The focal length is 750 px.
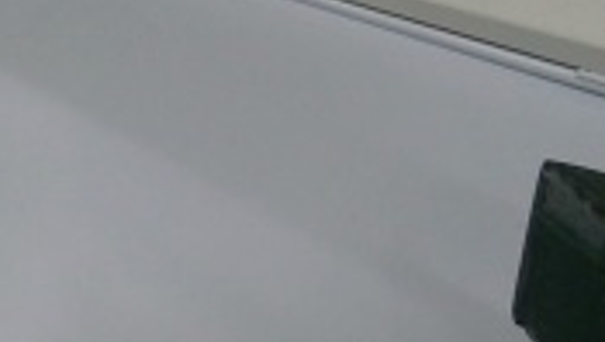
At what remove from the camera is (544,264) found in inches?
3.76

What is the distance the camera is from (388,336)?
17.7 cm

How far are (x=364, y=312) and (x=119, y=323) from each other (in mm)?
61

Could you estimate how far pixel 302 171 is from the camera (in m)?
0.218

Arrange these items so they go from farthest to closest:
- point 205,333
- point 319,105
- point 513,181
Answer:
1. point 319,105
2. point 513,181
3. point 205,333

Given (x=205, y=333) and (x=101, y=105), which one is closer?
(x=205, y=333)

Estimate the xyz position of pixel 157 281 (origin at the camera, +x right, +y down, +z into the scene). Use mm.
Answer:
(-38, 29, 194)

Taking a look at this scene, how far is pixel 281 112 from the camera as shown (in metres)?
0.237

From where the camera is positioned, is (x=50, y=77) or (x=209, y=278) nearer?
(x=209, y=278)

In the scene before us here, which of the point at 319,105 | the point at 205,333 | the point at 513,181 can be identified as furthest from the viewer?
the point at 319,105

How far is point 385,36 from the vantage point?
25.8cm

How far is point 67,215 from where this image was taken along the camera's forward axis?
215mm

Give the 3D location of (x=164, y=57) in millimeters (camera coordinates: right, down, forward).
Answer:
(-50, -41, 265)

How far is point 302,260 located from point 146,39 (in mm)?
122

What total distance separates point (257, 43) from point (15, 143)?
90mm

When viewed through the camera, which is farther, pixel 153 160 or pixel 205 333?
pixel 153 160

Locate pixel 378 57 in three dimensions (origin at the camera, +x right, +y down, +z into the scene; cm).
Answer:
(2.3, -3.7, 25.1)

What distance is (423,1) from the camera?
0.247m

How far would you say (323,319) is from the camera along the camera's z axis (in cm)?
18.2

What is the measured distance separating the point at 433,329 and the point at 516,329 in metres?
0.017

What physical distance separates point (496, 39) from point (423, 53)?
0.074 ft

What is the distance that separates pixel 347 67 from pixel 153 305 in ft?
0.342

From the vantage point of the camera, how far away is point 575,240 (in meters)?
0.089
